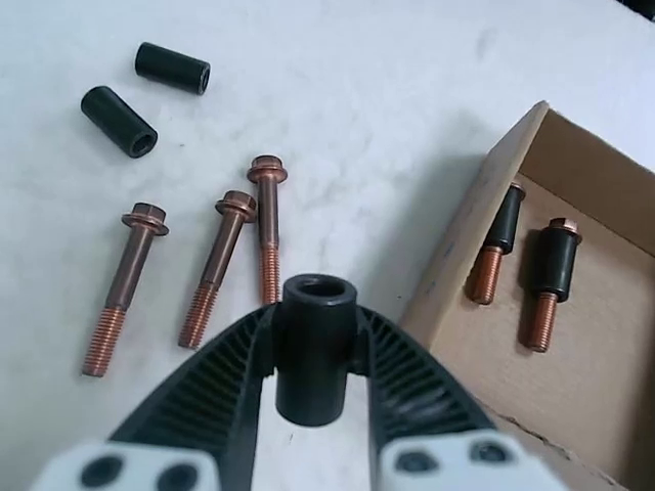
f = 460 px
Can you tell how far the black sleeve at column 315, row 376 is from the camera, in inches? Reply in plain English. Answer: Close to 4.8in.
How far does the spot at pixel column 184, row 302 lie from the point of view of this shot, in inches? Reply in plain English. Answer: Around 8.3in.
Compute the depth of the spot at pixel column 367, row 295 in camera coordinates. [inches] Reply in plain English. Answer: That's 9.2in.
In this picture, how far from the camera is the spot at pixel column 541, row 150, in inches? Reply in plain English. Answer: About 10.0in.
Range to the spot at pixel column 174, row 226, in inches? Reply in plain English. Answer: Roughly 8.8in from the viewpoint.
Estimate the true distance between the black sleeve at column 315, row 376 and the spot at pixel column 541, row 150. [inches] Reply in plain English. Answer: Close to 7.8in.
